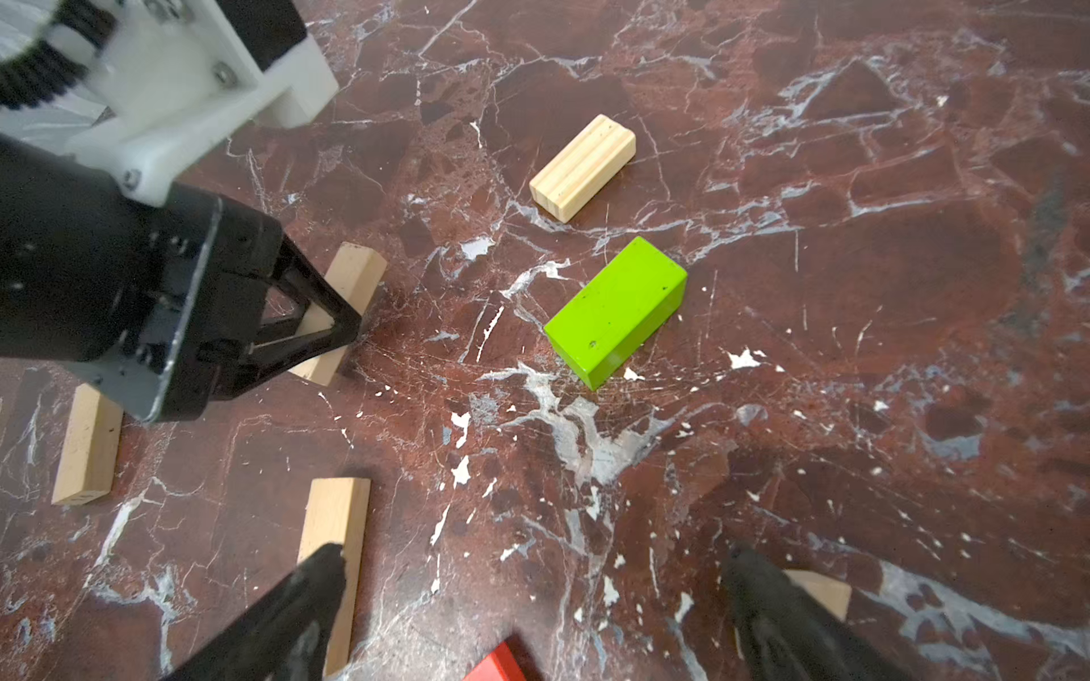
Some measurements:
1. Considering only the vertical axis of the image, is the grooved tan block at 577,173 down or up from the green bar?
Up
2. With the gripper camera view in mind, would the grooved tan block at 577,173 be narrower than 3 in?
Yep
